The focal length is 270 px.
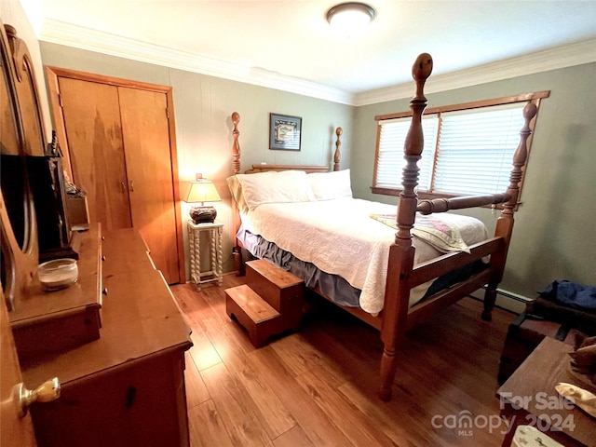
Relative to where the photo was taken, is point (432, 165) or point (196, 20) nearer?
point (196, 20)

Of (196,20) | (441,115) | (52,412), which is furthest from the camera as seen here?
(441,115)

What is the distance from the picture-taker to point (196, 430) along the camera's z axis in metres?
1.31

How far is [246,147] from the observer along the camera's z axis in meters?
3.02

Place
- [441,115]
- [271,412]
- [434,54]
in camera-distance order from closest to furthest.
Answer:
[271,412] < [434,54] < [441,115]

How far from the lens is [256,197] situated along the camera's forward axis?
8.77ft

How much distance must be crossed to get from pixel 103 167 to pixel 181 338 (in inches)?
86.6

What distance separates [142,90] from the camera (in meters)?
2.38

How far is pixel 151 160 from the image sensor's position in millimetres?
2510

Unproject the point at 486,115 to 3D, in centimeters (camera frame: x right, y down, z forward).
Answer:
(184, -106, 259)

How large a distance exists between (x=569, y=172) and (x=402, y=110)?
173cm

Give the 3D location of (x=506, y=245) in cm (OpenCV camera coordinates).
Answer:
(170, 18, 217)

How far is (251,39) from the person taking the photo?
216cm

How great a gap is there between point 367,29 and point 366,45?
26cm

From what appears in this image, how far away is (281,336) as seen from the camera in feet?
6.74

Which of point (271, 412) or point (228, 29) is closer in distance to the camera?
point (271, 412)

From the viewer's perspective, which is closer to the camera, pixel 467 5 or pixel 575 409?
pixel 575 409

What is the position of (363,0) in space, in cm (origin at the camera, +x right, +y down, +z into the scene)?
(39, -134, 160)

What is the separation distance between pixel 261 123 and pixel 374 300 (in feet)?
7.92

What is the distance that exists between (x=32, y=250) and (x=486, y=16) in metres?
2.67

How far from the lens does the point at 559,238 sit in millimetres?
2262

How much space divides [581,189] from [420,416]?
2.20 meters

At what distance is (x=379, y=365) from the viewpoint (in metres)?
1.79
